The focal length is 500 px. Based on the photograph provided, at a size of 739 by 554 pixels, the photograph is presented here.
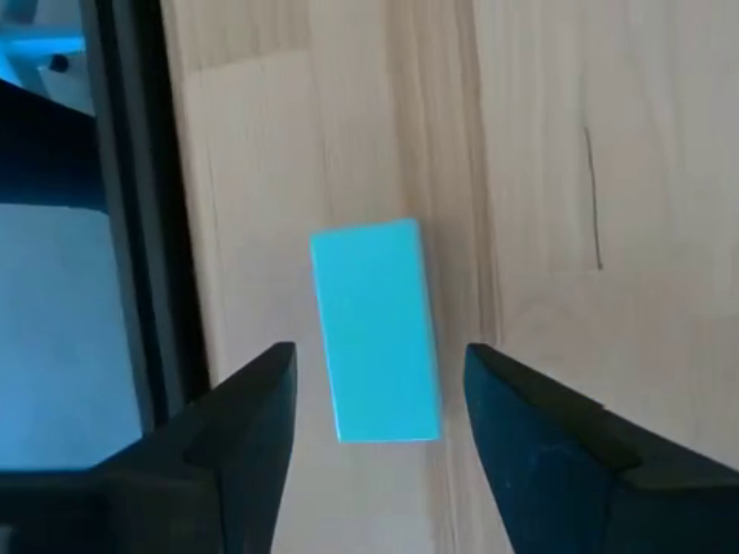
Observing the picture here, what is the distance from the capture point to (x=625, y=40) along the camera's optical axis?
12.7 centimetres

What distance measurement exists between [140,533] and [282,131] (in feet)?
0.44

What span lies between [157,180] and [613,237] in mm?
135

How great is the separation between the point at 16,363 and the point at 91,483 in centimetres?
105.6

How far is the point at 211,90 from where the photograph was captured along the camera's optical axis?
0.513 ft

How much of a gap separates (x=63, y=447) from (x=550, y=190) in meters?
1.00

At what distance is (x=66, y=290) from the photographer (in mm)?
822

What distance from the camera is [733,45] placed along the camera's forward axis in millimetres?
122

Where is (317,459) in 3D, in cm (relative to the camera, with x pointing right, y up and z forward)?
(-1.7, -5.9, 16.0)

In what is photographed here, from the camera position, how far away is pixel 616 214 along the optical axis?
5.21 inches

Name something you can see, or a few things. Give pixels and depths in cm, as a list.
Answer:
- mint green block [374,353]: 12.4 cm

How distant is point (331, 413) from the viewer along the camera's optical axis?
0.16m

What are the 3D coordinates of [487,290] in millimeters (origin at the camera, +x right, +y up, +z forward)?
(33, -4, 142)

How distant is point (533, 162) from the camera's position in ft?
0.45

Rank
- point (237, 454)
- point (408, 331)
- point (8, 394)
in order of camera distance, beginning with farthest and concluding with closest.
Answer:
1. point (8, 394)
2. point (408, 331)
3. point (237, 454)

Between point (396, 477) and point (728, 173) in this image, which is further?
point (396, 477)

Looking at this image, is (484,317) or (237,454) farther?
(484,317)

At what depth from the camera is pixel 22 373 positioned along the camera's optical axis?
86.5 cm
